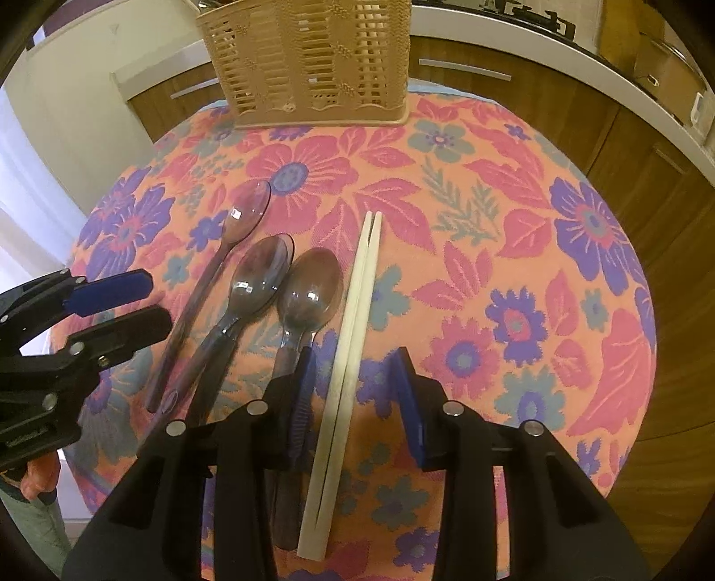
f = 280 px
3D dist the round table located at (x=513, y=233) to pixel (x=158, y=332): 214 millimeters
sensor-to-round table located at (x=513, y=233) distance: 159 millimeters
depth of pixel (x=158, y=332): 103 millimeters
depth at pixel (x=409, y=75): 319 millimeters
